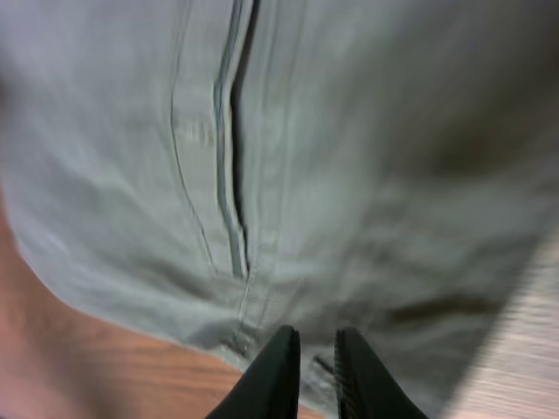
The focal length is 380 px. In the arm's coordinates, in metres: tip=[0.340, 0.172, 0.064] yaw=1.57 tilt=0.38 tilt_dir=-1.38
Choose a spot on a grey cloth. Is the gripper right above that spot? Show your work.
Grey cloth: at (335, 198)
Where the gripper would land: (382, 215)
Gap right in the picture ≈ -0.020 m
Gap up in the picture ≈ 0.003 m
Picture right, in the arm's axes = (cos(yaw), sin(yaw)) = (cos(1.57), sin(1.57)) = (0.001, 1.000)
Picture up, in the arm's axes = (-sin(yaw), cos(yaw)) = (-1.000, 0.001)
Move = gap right × picture right + gap up × picture up = -0.020 × (0.001, 1.000) + 0.003 × (-1.000, 0.001) = (-0.003, -0.020) m
Target = tip + move = (0.340, 0.172) + (-0.003, -0.020) = (0.337, 0.152) m
Distance to move = √((-0.003)² + (-0.020)²) = 0.02022 m
Lined up (within 0.02 m)? 0.02022 ≥ 0.02, so no
